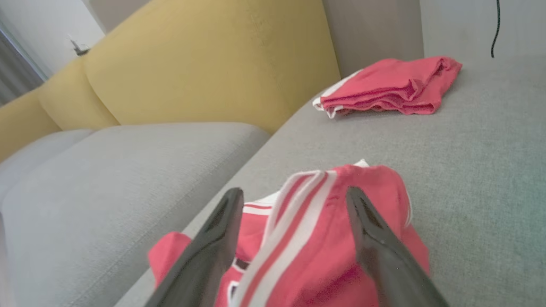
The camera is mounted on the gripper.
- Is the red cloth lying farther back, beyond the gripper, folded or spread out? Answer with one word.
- Folded
- Between the spot at (544, 66) and the yellow backrest at pixel (208, 51), what's the distance? I need it in cm.
- 65.1 centimeters
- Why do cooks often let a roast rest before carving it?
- So it keeps its juices
- How far from the camera would you say the yellow backrest at pixel (208, 51) is? I need it in cm.
- 67.9 centimeters
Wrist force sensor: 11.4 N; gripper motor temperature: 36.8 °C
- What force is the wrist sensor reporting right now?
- The wrist sensor is reporting a force of 11.4 N.
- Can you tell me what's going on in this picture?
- A gripper is positioned over a crumpled red and white striped piece of fabric on a grey sofa with yellow back cushions, with another red cloth lying farther back.
- How far away from the viewer does the spot at (83, 119) sit? I need it in cm.
- 161.0 centimeters
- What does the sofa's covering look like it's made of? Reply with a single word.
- Fabric
